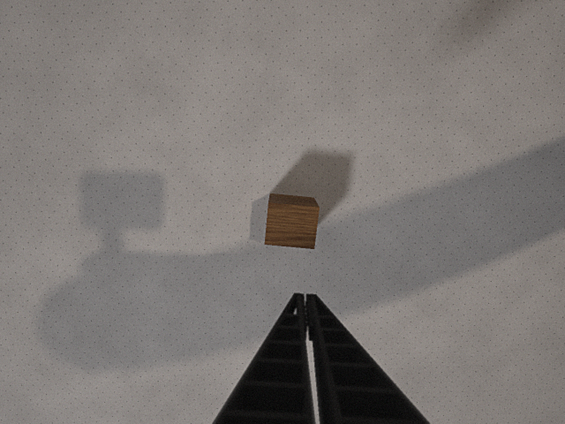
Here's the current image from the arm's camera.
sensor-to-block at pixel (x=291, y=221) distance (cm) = 27
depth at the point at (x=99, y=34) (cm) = 28
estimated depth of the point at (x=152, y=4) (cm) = 28
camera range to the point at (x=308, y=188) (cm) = 31
